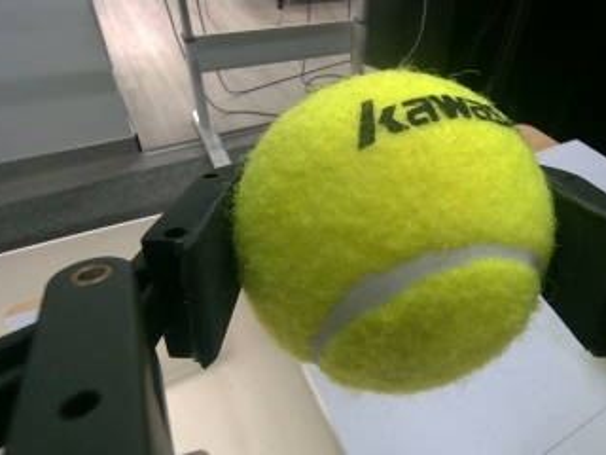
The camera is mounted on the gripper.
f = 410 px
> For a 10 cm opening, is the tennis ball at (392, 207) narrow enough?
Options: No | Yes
Yes
